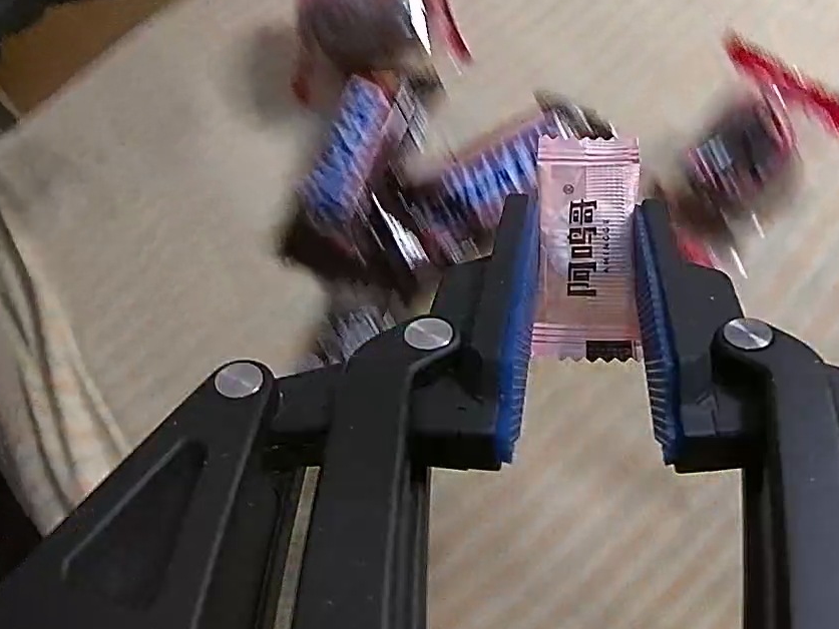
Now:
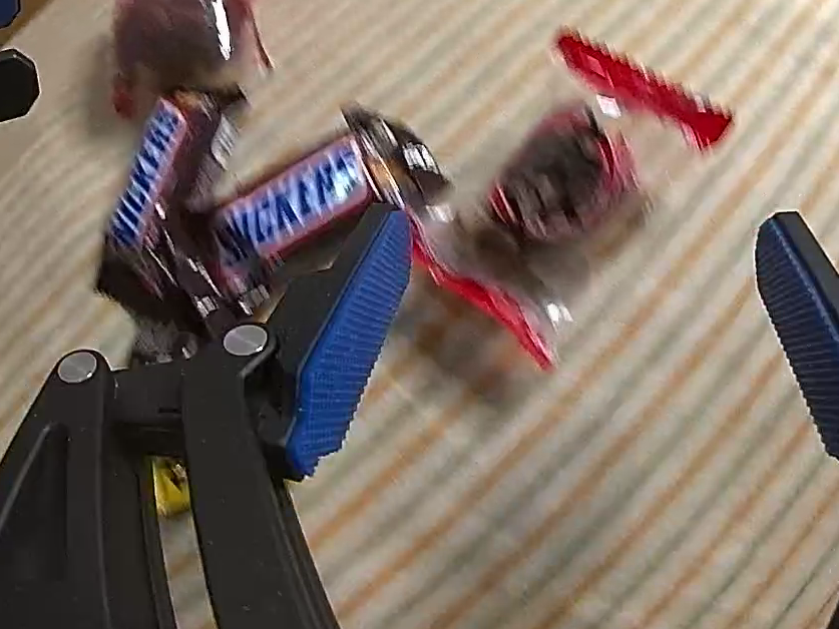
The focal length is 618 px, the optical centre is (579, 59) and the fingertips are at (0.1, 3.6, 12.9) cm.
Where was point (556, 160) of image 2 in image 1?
[741, 133]
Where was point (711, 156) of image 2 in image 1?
out of view
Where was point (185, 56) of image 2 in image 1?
[383, 42]
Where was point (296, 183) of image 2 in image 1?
[508, 150]
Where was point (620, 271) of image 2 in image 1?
[775, 233]
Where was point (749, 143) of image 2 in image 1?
out of view
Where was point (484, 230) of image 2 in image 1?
[682, 191]
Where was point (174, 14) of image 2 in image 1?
[369, 3]
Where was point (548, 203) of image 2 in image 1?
[738, 167]
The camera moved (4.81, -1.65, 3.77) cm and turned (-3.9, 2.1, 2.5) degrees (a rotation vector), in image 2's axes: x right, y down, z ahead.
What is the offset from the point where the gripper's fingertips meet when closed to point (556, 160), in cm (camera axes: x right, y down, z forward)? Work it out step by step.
Match in image 1: (741, 133)
Lens distortion: small
Without the rotation = (741, 133) rotated by (3.9, -2.1, -2.5) degrees = (718, 84)
Disparity in x = 718 - 556 = 162 px
Pixels from centre = 718 - 579 = 139 px
Depth = (focal length * move right - pixels from centre * move ahead) / disparity = (618 * 4.81 - 139 * 3.77) / 162 = (2972.58 - 524.03) / 162 = 2448.55 / 162 = 15.1 cm
Right of the camera = (x - centre x) * depth / focal length = (556 - 579) * 15.1 / 618 = -0.6 cm
Down from the camera = (y - centre y) * depth / focal length = (160 - 59) * 15.1 / 618 = 2.5 cm
From the fingertips = (right, down, depth) - fingertips = (-0.6, 2.5, 15.1) - (0.1, 3.6, 12.9) = (-0.7, -1.1, 2.2) cm
Between the fingers? no
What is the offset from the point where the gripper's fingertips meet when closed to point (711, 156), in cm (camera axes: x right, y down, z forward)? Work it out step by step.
Match in image 1: out of view, so can't triangulate
Depth by eye: about 18.0 cm
Right of the camera = (x - centre x) * depth / focal length = (711 - 579) * 18.0 / 618 = 3.8 cm
Down from the camera = (y - centre y) * depth / focal length = (156 - 59) * 18.0 / 618 = 2.8 cm
From the fingertips = (right, down, depth) - fingertips = (3.8, 2.8, 18.0) - (0.1, 3.6, 12.9) = (3.7, -0.8, 5.1) cm
Between the fingers? no
